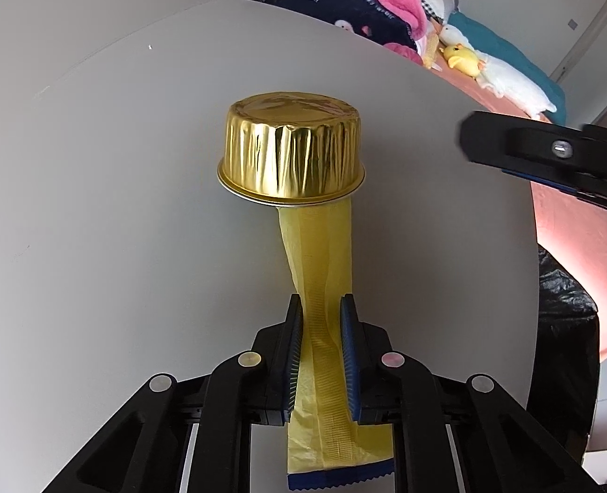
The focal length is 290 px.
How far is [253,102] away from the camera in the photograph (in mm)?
136

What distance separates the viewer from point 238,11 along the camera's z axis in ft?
0.920

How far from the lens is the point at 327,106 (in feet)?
0.446

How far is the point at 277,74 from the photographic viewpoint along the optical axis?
0.717ft

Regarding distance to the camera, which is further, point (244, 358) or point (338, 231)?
point (338, 231)

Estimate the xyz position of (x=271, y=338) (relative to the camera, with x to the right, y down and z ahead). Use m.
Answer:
(-0.011, 0.031, 0.094)

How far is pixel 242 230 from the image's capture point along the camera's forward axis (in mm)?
148

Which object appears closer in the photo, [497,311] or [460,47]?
[497,311]

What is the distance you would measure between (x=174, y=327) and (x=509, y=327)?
0.676 ft

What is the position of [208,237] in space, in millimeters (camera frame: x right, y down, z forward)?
(-49, -4, 142)

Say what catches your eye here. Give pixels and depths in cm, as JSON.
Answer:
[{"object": "grey tabletop", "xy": [89, 224], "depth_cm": 12.8}, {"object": "yellow wrapper", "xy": [318, 270], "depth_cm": 12.3}, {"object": "upturned gold foil cup", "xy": [291, 151], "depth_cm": 11.5}]

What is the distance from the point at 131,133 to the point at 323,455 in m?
0.213

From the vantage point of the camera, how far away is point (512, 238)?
0.196 m

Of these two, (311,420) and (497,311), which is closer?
(311,420)

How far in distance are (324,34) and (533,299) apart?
36.2 cm

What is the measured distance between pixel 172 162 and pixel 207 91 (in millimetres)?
76

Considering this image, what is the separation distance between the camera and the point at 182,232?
0.140 meters

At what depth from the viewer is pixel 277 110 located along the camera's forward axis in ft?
0.418
